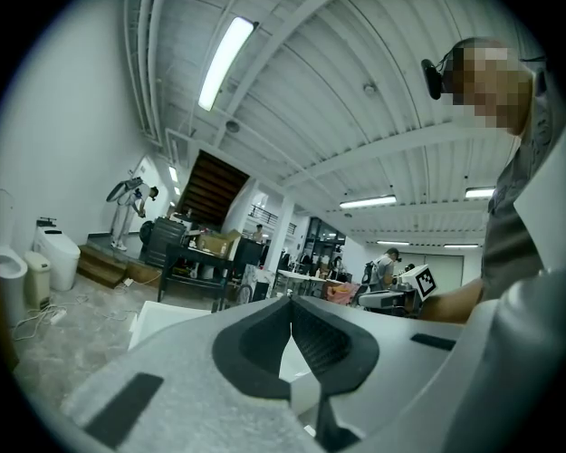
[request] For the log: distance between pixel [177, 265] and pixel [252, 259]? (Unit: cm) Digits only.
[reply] 151
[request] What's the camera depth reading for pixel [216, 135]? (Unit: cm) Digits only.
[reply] 193
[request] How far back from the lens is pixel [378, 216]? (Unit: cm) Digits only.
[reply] 344
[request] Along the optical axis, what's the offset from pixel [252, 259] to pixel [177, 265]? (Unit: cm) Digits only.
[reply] -83
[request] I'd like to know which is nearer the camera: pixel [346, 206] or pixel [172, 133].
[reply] pixel [172, 133]
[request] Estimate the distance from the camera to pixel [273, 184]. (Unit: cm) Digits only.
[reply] 311
